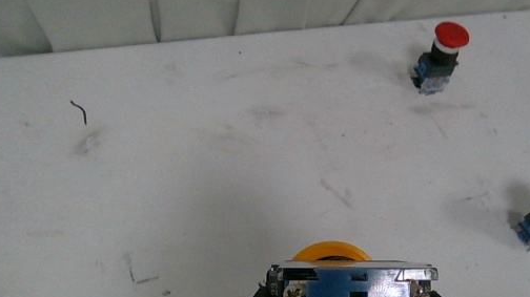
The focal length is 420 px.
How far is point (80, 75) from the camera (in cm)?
43.1
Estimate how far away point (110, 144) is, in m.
0.395
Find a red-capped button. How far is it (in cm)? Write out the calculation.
Pixel: (453, 37)
Endpoints: (436, 35), (468, 35)
Size in the image = 468 − 436 = 32 px
Physical size ≈ 3.5 cm
Depth = focal length × physical size ÷ size in the image = 420 × 3.5 ÷ 32 = 45.9 cm
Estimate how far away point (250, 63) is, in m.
0.479
